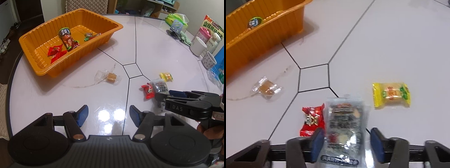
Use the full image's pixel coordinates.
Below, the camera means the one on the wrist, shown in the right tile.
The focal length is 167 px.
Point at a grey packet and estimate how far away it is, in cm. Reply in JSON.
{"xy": [344, 128], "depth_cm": 16.0}
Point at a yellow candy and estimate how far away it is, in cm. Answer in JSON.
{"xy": [391, 93], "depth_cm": 18.9}
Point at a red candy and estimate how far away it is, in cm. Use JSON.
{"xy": [312, 122], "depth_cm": 17.5}
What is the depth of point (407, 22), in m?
0.291
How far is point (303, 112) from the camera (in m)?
0.206
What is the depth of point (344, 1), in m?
0.376
